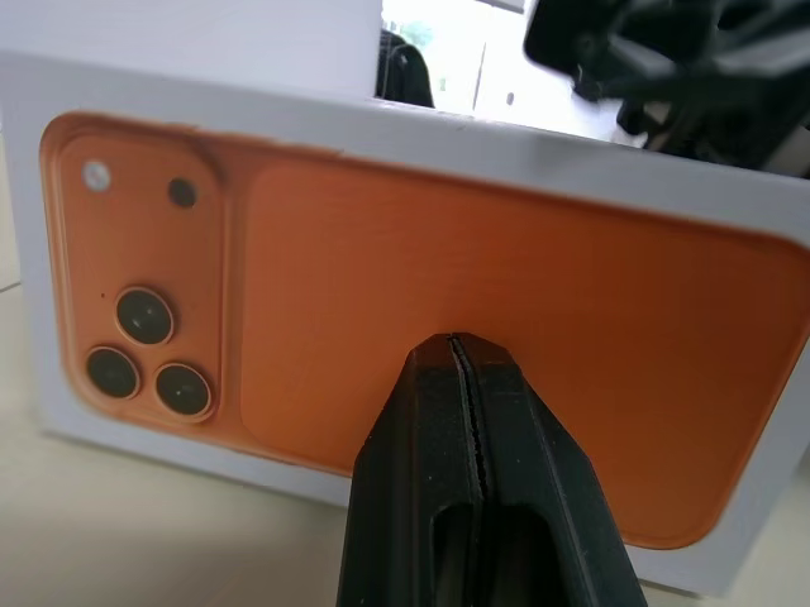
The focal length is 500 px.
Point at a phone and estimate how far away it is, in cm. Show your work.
Pixel: (251, 285)
Edges: (51, 257), (773, 404)
Size in the image = sqrt((773 - 51)^2 + (404 - 257)^2) = 737 px
Actual size ≈ 15.9 cm
Distance from the camera = focal length * actual size / size in the image = 500 * 15.9 / 737 = 10.8 cm
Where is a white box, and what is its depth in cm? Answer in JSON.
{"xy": [41, 87], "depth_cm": 10.2}
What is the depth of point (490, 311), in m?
0.097
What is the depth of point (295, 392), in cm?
11.4
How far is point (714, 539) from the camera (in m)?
0.109
